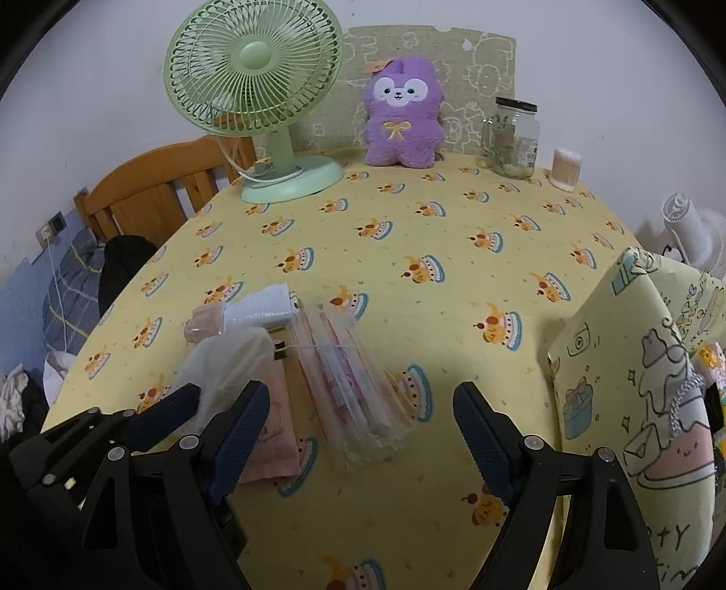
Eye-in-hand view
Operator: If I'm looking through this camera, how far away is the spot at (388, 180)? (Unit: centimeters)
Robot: The spot at (388, 180) lies at roughly 38.0 cm from the camera.
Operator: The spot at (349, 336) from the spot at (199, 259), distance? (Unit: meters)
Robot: The Euclidean distance from the spot at (349, 336) to the spot at (199, 259) measures 0.214 m.
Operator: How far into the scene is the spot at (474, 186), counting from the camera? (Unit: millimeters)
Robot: From the viewpoint of this photo, the spot at (474, 186) is 357 mm away.
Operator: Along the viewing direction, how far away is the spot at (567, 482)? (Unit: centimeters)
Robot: The distance from the camera to the spot at (567, 482) is 5.3 cm.
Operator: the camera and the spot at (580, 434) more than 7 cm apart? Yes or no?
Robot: yes
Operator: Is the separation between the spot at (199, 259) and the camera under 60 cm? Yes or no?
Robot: yes
